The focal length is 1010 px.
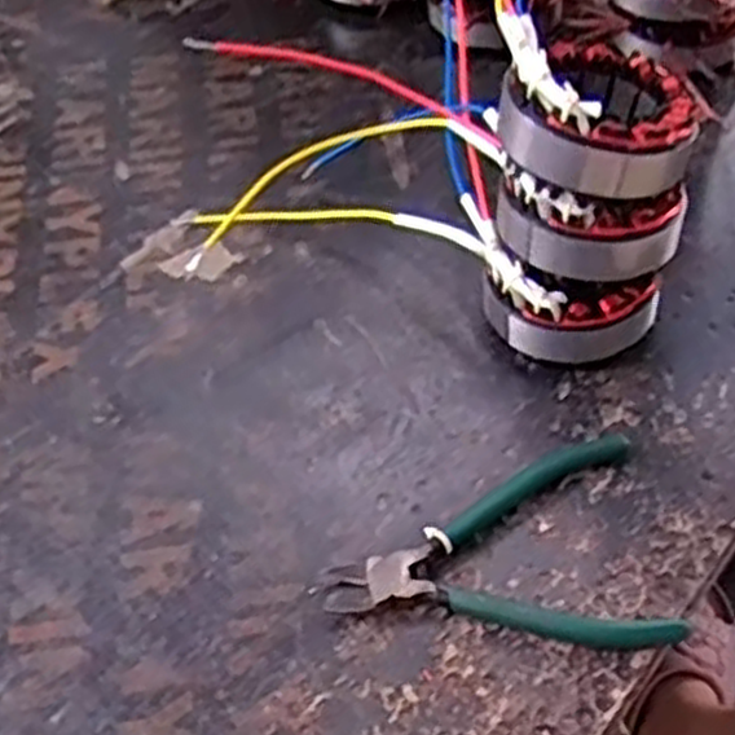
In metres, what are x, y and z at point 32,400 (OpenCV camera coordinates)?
(-0.164, 0.021, 0.533)

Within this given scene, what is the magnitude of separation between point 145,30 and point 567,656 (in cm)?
54.3

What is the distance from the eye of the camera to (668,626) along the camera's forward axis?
1.318ft

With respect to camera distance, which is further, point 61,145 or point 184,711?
point 61,145

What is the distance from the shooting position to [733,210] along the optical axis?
0.590m

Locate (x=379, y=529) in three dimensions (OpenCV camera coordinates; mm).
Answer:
(6, 75, 457)

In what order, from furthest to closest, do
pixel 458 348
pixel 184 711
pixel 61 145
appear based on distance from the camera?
pixel 61 145
pixel 458 348
pixel 184 711

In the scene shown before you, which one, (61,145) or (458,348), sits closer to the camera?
(458,348)

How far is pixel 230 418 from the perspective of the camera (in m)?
0.514

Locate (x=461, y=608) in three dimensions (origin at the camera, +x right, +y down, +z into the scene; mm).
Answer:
(40, 104, 419)

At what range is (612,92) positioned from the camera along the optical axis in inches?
19.61

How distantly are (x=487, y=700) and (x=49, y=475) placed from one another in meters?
0.238

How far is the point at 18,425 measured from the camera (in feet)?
1.718

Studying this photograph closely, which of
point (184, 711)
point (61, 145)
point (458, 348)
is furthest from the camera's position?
point (61, 145)

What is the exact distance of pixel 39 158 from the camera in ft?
2.218

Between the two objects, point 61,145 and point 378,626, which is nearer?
point 378,626

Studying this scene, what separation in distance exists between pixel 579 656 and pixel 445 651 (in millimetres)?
57

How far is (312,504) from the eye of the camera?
0.472m

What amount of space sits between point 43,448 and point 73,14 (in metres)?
0.386

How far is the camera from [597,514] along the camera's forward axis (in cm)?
45.3

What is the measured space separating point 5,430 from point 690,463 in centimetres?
33.3

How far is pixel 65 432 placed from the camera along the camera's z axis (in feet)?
1.696

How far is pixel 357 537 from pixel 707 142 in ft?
1.130
